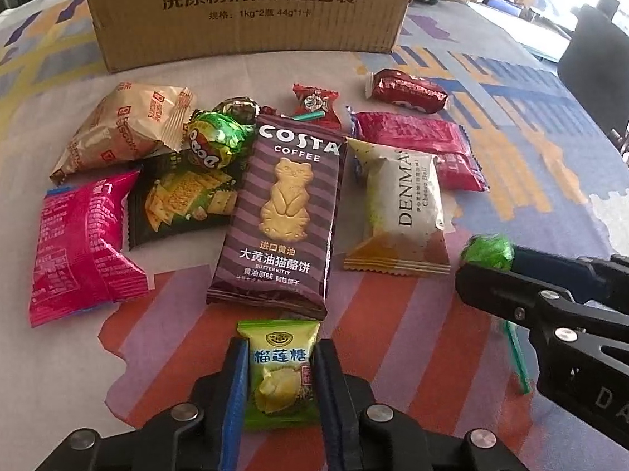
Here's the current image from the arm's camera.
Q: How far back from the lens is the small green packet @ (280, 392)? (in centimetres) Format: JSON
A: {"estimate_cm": 10.8}
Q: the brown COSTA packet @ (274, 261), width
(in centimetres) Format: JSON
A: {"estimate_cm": 4.0}
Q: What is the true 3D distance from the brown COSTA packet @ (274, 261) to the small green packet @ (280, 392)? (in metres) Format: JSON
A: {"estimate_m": 0.048}
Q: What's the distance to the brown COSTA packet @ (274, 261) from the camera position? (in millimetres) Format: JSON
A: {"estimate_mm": 129}
